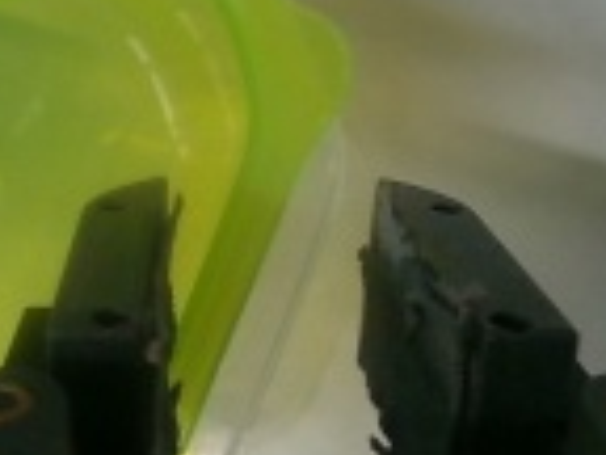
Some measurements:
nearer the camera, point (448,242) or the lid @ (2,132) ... Point (448,242)
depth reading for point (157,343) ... 3.0 inches
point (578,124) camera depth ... 6.0 inches
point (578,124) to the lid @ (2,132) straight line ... 3.6 inches
